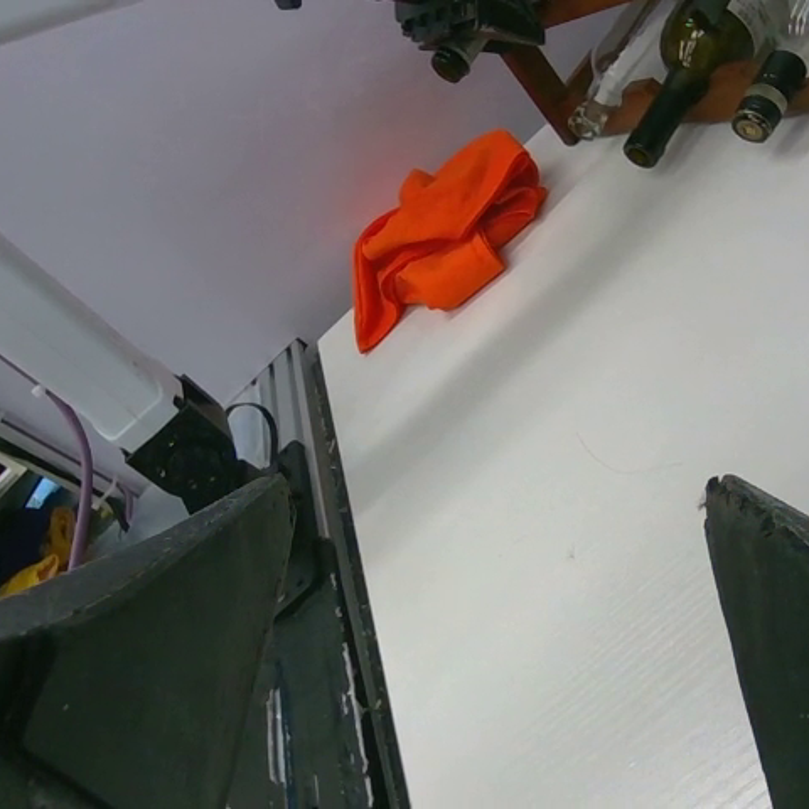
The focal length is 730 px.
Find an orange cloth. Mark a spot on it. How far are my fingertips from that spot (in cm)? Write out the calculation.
Where the fingertips would meet: pixel (495, 489), depth ~ 15.0 cm
Orange cloth: pixel (425, 251), depth ~ 69.2 cm
Ahead = object depth - fingertip depth = 69.2 - 15.0 = 54.2 cm
Right of the fingertips ~ -7.3 cm
Down from the fingertips ~ -16.4 cm
Total distance = sqrt(ahead**2 + right**2 + down**2) = sqrt(54.2**2 + (-7.3)**2 + (-16.4)**2) = 57.1 cm
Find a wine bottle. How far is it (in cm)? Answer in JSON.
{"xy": [723, 34], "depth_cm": 53.5}
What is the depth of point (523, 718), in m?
0.369
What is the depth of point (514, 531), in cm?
45.1
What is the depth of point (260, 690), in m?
0.511
